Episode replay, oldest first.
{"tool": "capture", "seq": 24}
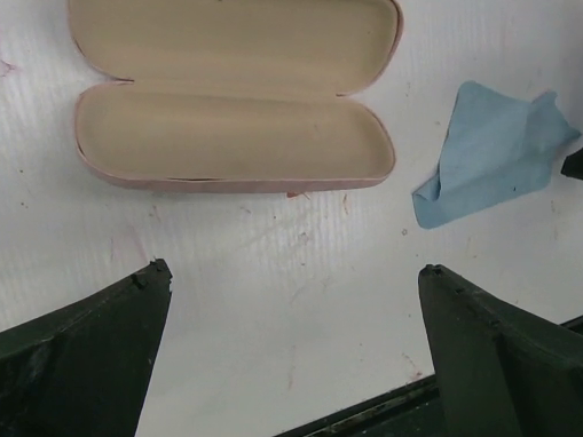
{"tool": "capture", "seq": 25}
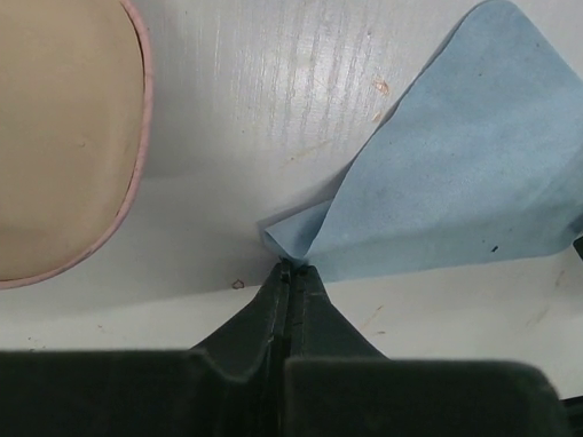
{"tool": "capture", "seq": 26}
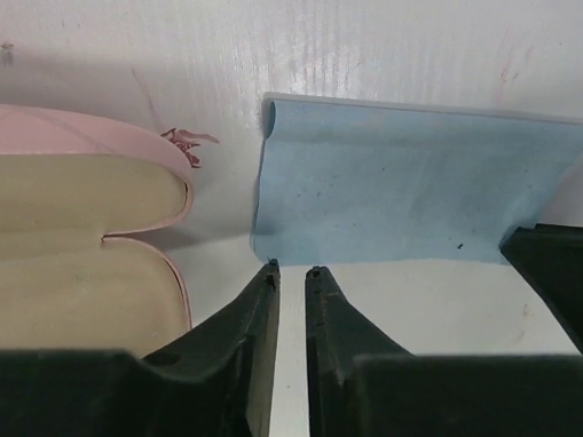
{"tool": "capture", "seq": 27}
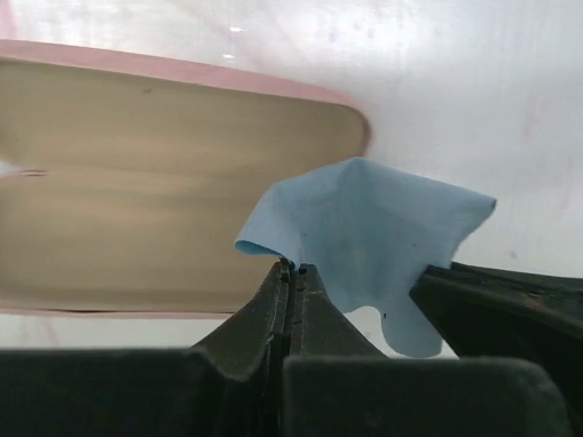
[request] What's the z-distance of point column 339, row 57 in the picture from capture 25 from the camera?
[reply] approximately 11.4 centimeters
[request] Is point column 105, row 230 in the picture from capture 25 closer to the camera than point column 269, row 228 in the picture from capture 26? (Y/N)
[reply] Y
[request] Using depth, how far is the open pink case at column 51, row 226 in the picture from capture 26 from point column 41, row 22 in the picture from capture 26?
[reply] approximately 5.6 centimeters
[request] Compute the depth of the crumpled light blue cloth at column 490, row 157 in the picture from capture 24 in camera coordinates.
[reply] approximately 32.1 centimeters
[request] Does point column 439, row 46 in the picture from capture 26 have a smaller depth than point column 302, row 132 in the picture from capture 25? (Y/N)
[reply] N
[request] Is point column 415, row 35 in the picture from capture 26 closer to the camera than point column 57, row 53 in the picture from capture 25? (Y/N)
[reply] N
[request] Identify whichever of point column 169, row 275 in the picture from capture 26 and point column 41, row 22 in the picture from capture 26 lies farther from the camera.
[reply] point column 169, row 275 in the picture from capture 26
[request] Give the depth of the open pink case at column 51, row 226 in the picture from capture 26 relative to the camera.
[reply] approximately 13.6 centimeters
